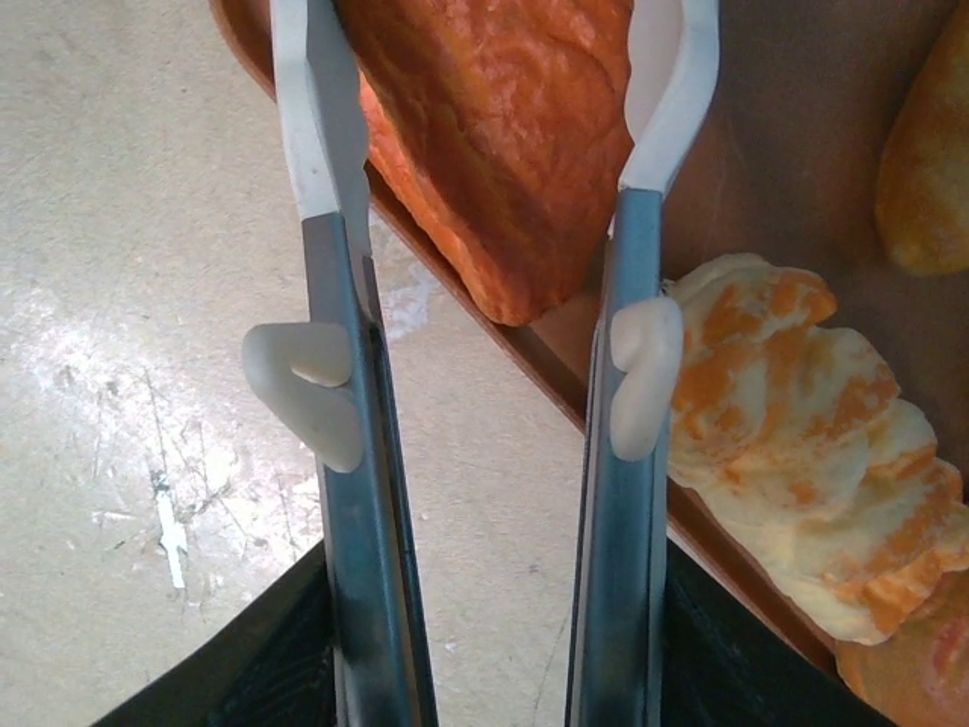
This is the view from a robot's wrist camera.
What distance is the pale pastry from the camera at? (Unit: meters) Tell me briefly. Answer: Roughly 0.140m.
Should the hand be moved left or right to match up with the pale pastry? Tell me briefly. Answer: From what I can see, right.
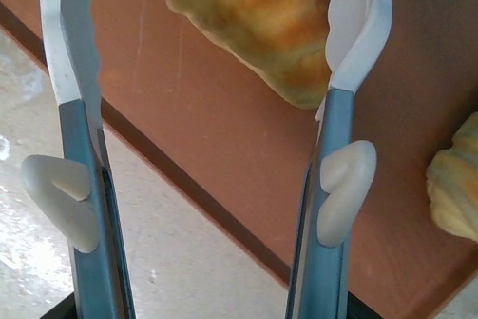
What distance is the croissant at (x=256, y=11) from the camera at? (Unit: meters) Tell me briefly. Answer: Roughly 0.182m.
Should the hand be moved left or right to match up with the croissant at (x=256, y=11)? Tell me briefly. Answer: From what I can see, right.
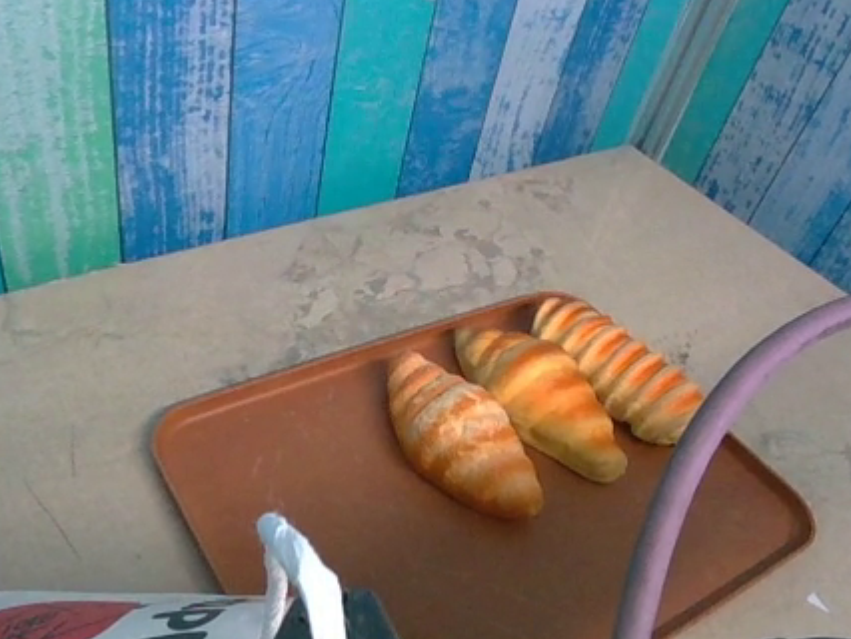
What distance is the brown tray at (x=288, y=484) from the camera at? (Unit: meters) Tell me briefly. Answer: Roughly 0.486m.
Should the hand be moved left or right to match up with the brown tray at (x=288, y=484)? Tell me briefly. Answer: From what I can see, left.
